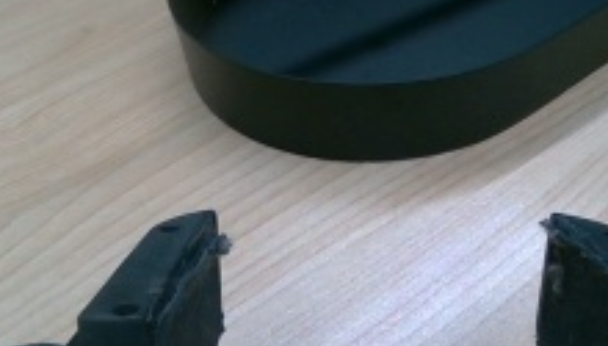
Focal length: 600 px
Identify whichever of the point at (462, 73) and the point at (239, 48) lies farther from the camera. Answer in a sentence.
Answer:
For the point at (462, 73) versus the point at (239, 48), the deeper object is the point at (239, 48).
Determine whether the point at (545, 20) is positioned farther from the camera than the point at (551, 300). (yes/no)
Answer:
Yes
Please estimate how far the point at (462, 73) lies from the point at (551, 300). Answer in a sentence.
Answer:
The distance separating the point at (462, 73) and the point at (551, 300) is roughly 0.095 m.
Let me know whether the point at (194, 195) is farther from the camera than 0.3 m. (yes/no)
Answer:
No
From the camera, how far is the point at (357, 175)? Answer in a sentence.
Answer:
The depth of the point at (357, 175) is 0.192 m.
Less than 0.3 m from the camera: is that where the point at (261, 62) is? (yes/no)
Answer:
Yes
